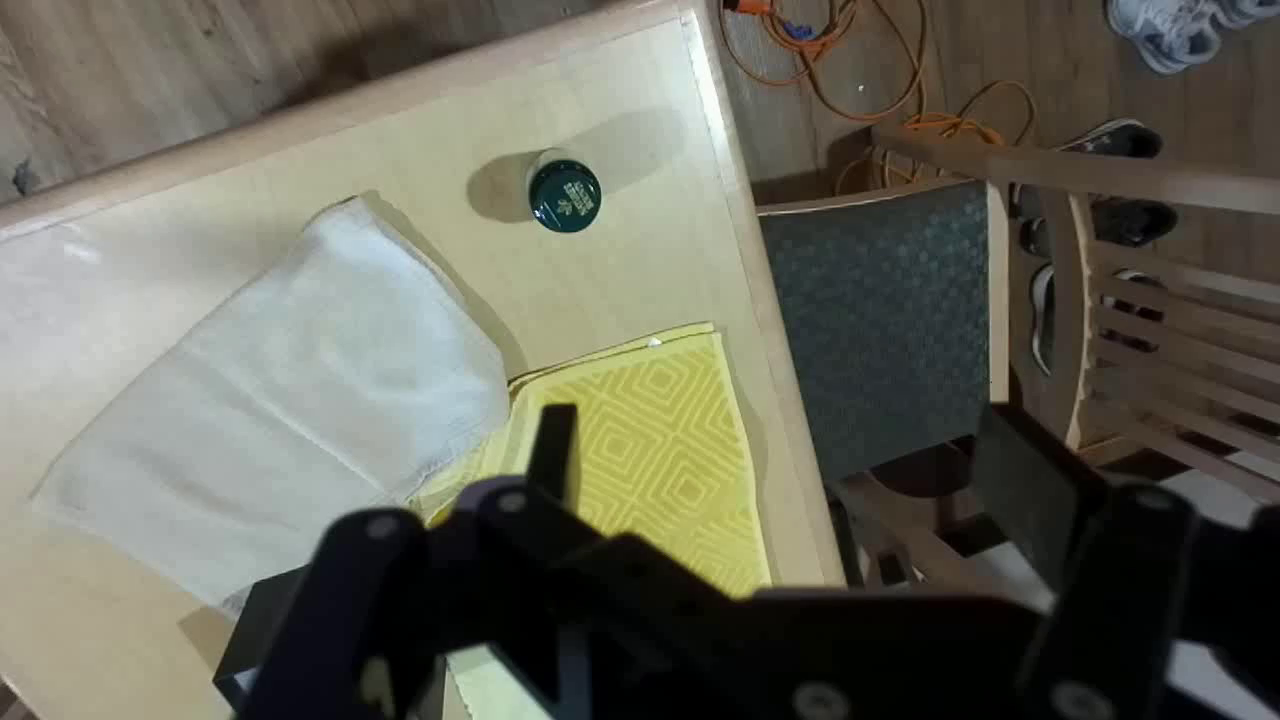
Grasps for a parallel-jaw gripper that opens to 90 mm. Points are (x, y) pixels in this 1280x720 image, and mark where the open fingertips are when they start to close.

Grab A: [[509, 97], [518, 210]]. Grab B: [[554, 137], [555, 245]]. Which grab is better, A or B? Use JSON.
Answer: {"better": "B", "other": "slips"}

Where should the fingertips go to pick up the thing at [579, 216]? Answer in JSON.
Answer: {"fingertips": [[519, 220], [604, 166]]}

